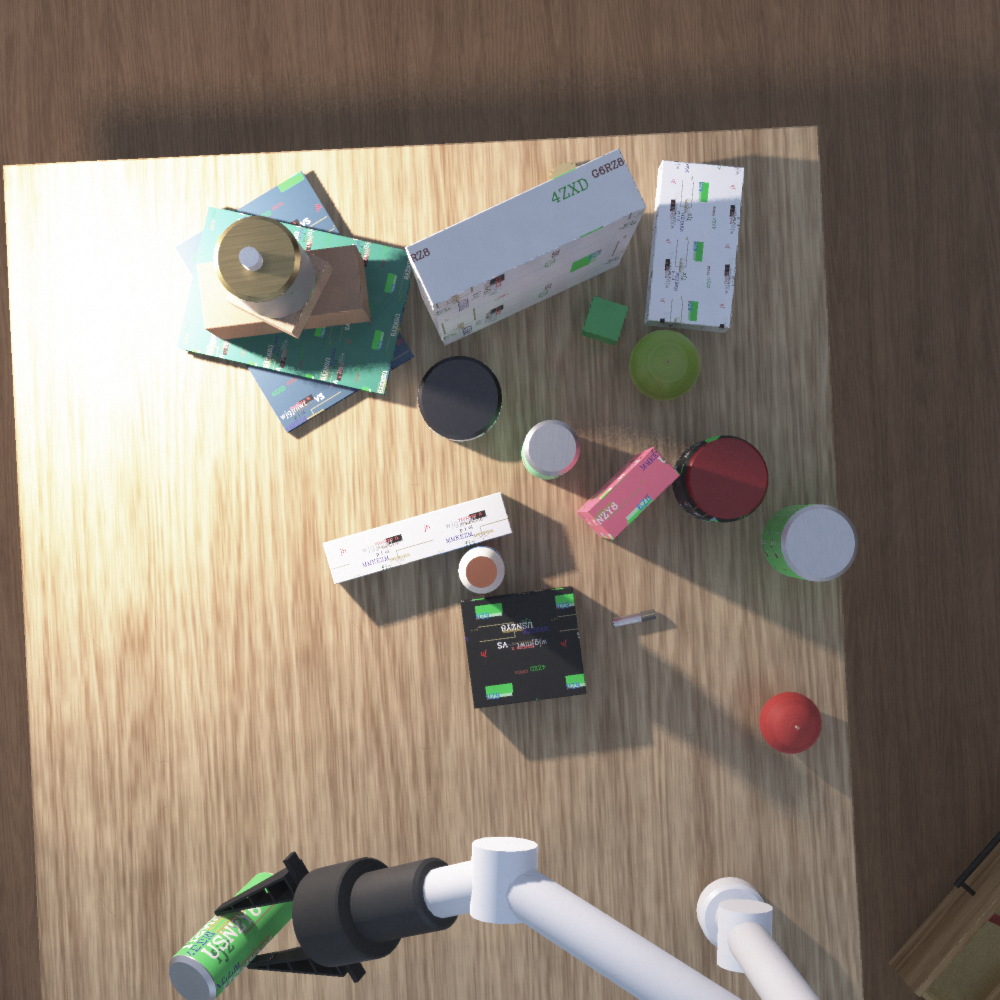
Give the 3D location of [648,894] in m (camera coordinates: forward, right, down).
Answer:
(1.512, 0.152, 0.405)

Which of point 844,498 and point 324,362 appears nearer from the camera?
point 324,362

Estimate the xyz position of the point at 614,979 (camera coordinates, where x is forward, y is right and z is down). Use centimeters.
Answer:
(109.0, 8.5, 35.5)

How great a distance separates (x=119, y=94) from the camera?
245.0 cm

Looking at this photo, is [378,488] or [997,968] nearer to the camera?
[378,488]

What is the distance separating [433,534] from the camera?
147.8 cm

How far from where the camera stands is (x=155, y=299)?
4.977 feet

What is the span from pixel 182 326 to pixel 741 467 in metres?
0.577

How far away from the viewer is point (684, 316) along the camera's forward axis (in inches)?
58.20

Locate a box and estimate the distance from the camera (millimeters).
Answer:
(523, 647), 1480 millimeters

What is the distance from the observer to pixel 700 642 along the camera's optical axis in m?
1.515

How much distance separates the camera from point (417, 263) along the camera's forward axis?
1230 mm

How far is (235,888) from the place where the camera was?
4.956ft

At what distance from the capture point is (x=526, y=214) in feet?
4.036

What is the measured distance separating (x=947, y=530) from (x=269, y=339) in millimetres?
1381

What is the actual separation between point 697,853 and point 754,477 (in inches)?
15.72

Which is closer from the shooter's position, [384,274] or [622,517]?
[622,517]

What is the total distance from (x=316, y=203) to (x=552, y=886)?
0.742 meters
